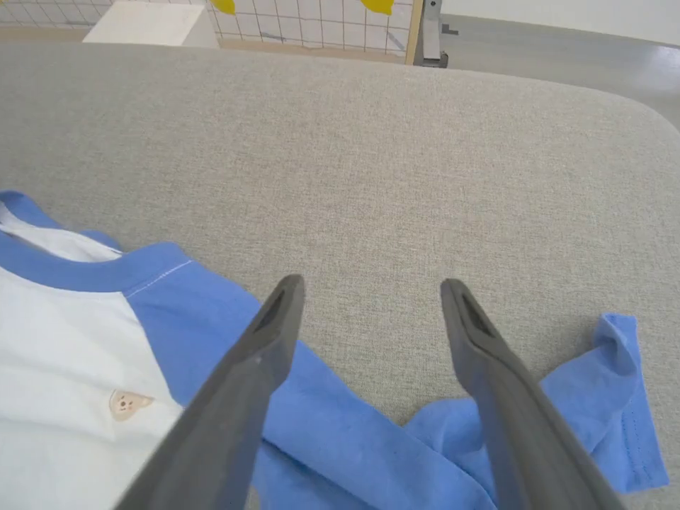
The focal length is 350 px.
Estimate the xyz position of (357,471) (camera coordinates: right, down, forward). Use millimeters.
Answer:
(9, 107, 173)

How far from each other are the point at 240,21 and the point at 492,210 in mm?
804

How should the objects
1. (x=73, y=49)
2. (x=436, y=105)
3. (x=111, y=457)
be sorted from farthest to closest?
(x=73, y=49), (x=436, y=105), (x=111, y=457)

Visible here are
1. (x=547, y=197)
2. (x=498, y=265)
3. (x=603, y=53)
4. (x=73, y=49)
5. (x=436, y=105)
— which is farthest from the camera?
(x=603, y=53)

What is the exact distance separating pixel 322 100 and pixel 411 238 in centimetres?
15.9

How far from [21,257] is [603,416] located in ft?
1.139

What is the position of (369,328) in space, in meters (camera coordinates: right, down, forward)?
(0.018, 0.044, 0.211)

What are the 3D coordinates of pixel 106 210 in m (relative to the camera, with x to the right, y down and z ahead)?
(-0.164, -0.031, 0.253)

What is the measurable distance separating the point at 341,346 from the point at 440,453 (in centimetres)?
7.6

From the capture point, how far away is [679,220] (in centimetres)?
26.5

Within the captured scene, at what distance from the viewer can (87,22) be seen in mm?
848

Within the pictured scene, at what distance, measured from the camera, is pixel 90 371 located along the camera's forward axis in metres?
0.195

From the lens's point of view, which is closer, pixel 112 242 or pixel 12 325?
pixel 12 325

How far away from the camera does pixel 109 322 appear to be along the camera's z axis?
0.204m

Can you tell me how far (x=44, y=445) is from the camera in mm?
180

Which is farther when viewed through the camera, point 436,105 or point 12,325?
point 436,105

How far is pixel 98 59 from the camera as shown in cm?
34.3

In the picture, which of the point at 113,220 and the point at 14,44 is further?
the point at 14,44

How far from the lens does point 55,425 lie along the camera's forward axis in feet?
0.607

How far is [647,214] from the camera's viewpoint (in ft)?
0.867

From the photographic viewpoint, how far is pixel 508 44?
920mm

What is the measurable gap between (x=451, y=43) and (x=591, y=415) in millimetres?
1018

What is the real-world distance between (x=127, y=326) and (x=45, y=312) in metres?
0.047
